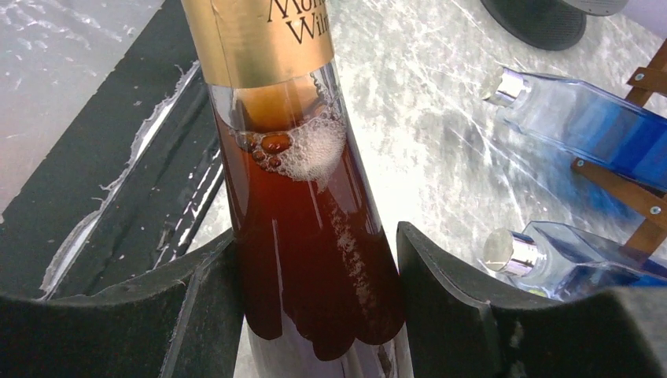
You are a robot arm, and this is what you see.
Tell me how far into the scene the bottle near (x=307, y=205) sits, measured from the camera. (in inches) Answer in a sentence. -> From where the picture was taken, the bottle near (x=307, y=205) is about 3.9 in away.
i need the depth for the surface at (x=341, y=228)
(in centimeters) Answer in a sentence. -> Seen from the camera, the surface at (x=341, y=228) lies at a depth of 10.3 cm.
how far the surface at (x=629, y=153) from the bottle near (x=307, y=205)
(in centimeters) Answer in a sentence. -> A string stretched from the surface at (x=629, y=153) to the bottle near (x=307, y=205) would measure 36.3 cm.
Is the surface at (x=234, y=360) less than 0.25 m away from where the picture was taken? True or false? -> true
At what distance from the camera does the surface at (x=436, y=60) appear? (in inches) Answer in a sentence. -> The distance between the lens and the surface at (x=436, y=60) is 15.8 in.
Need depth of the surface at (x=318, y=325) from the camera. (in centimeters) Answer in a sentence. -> In this image, the depth of the surface at (x=318, y=325) is roughly 10.8 cm.
